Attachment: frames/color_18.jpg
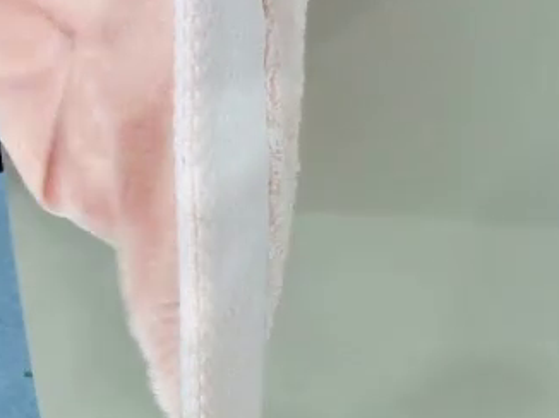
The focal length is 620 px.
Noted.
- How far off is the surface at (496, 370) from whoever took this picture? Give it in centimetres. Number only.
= 47.6
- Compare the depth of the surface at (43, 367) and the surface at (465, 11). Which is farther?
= surface at (43, 367)
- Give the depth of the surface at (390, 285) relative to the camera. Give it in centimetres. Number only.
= 48.4
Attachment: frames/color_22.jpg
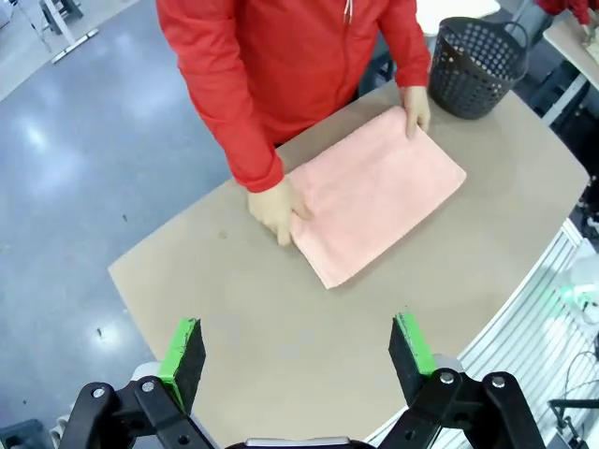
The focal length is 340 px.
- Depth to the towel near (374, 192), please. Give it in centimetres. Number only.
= 70.9
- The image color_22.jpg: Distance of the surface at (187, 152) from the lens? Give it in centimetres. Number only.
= 180.4
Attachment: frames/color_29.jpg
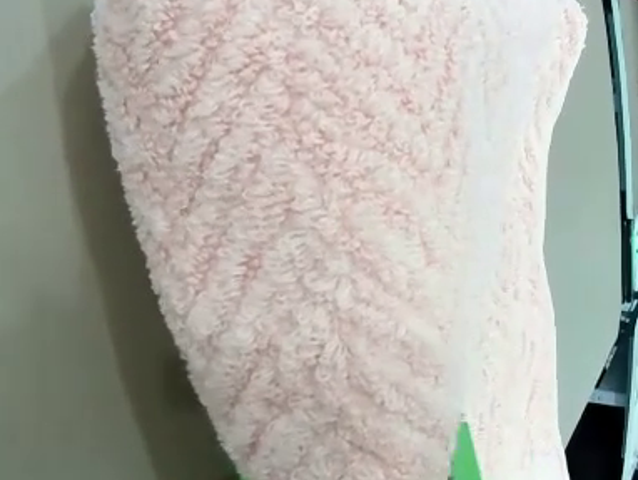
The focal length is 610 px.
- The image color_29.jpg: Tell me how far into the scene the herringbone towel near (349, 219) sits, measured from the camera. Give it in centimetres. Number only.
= 9.9
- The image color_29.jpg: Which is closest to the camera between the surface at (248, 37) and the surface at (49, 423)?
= surface at (248, 37)
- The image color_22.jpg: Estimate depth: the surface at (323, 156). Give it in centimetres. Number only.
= 72.5
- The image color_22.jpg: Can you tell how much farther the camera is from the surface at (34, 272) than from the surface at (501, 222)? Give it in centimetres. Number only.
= 85.4
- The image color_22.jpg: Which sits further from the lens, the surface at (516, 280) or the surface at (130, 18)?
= surface at (130, 18)
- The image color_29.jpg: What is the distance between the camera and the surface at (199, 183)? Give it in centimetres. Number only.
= 9.9
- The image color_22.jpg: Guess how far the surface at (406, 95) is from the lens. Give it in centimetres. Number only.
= 71.5
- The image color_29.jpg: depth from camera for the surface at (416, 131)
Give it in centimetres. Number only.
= 10.1
